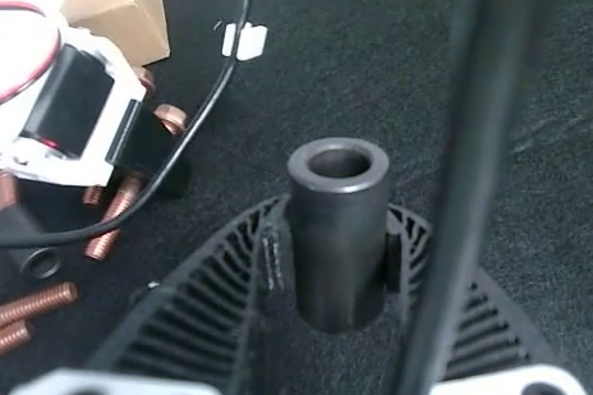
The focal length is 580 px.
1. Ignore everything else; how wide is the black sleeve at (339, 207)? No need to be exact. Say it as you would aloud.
nineteen millimetres
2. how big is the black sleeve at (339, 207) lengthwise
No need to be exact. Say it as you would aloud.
forty-one millimetres
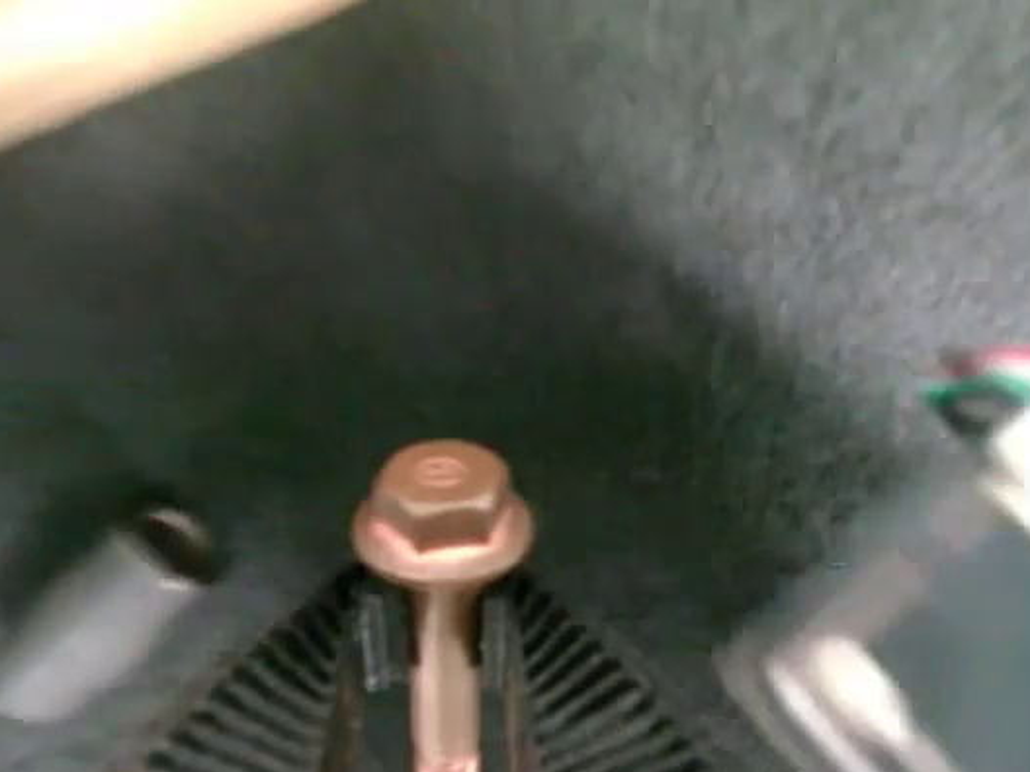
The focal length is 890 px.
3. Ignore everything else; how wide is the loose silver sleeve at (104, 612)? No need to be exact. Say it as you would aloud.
nineteen millimetres
